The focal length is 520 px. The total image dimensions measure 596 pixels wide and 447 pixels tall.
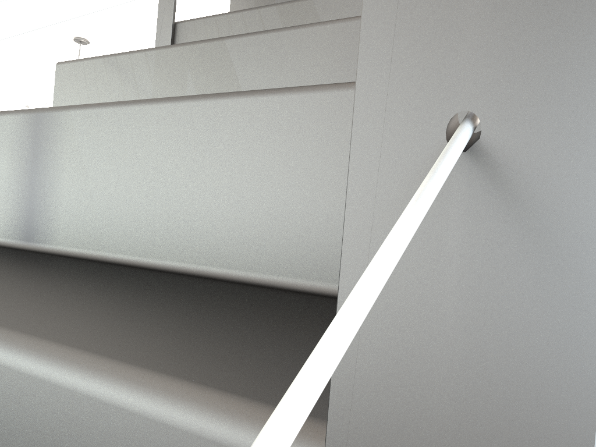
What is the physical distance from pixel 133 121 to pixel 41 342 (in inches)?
14.4

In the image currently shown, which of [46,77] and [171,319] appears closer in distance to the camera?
[171,319]

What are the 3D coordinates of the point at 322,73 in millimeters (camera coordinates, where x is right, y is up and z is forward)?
(33, 217, 686)

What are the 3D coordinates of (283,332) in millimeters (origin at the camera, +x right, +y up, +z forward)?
(-7, -44, 237)

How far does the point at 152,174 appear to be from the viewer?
496 millimetres

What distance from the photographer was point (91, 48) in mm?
3070

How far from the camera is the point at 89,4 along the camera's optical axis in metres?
2.44

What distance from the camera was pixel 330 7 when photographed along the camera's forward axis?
963 millimetres

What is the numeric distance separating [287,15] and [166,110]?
24.3 inches

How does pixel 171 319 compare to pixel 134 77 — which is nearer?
pixel 171 319

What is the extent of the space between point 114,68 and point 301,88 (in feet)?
1.97

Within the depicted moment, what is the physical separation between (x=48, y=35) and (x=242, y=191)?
3.04 metres

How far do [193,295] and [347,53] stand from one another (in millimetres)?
454

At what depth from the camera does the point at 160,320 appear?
9.5 inches

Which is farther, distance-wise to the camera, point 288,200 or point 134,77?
point 134,77

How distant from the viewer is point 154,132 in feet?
1.63

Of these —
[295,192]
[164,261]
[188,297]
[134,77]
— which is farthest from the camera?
[134,77]

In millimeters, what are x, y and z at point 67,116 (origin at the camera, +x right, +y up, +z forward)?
(-253, 132, 565)

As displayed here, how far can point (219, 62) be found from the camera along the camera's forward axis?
0.78 meters

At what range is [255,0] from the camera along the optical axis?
1.36 meters

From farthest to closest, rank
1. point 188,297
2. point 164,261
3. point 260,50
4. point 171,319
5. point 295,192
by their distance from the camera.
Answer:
1. point 260,50
2. point 164,261
3. point 295,192
4. point 188,297
5. point 171,319

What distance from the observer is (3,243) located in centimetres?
61

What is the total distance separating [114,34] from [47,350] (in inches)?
119
